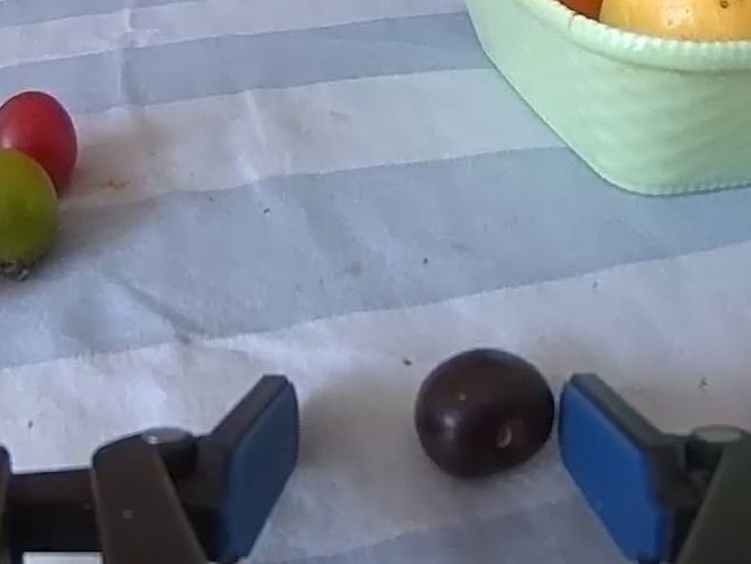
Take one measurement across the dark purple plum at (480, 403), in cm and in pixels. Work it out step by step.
Physical span: about 2.4 cm
Opposite edges: (463, 351), (504, 472)
Apparent span = sqrt((504 - 463)^2 + (472 - 351)^2) = 128 px
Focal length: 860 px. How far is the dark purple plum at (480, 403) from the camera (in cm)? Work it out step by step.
Depth = focal length * physical span / apparent span = 860 * 2.4 / 128 = 16.1 cm
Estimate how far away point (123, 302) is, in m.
0.197
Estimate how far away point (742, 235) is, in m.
0.227
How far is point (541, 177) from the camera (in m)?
0.248
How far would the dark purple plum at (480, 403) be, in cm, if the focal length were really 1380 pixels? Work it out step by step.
Depth = focal length * physical span / apparent span = 1380 * 2.4 / 128 = 25.9 cm
